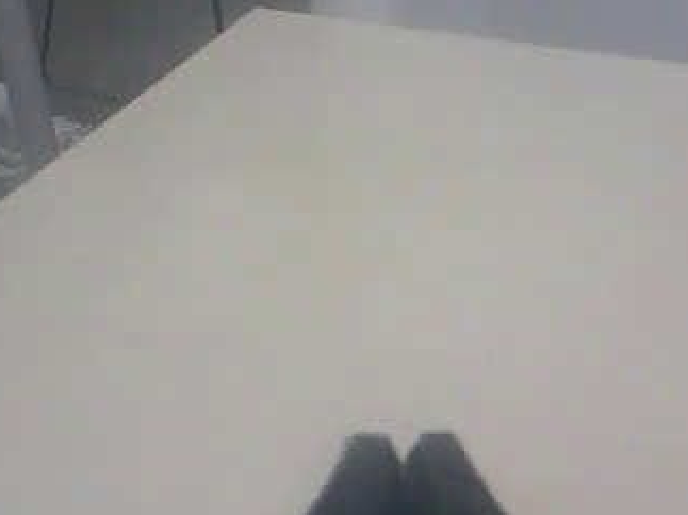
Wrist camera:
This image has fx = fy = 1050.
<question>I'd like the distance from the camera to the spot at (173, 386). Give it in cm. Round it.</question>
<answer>41 cm.</answer>
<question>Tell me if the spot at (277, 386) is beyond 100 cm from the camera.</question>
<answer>Nope.</answer>
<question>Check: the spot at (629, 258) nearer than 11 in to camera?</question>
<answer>Nope.</answer>
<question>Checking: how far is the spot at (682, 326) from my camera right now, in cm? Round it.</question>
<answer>43 cm.</answer>
